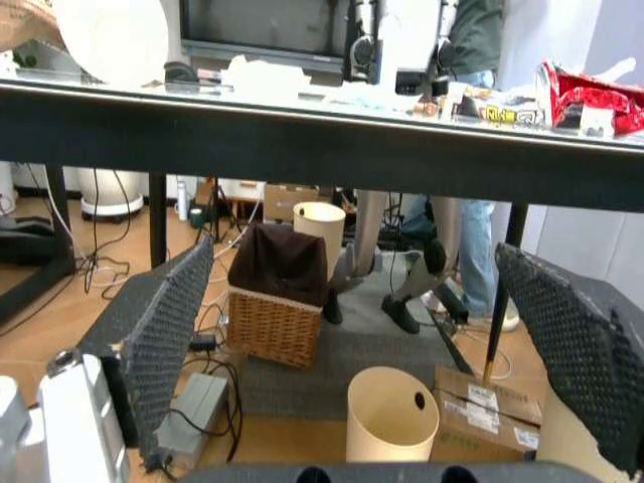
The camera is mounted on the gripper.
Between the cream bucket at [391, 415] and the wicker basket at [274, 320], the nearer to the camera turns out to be the cream bucket.
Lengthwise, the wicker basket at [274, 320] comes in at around 29 cm.
